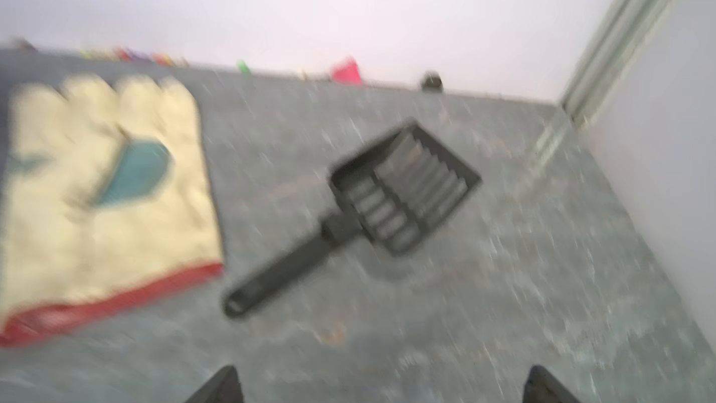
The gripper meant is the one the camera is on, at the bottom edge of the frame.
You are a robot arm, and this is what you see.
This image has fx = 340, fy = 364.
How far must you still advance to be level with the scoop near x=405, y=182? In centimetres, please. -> That'd be 24.3 centimetres.
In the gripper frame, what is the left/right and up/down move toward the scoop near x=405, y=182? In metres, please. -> Go 0.025 metres to the right and 0.048 metres down.
